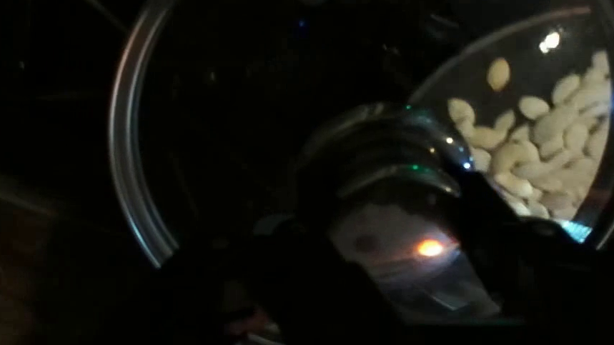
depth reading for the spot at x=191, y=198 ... 22.4 cm
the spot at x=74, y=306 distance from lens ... 39.4 cm
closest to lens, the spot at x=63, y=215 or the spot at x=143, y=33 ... the spot at x=143, y=33
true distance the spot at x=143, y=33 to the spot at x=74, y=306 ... 28.7 cm
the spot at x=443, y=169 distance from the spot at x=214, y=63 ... 9.4 cm
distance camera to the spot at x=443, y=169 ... 16.1 cm
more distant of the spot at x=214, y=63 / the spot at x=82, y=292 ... the spot at x=82, y=292
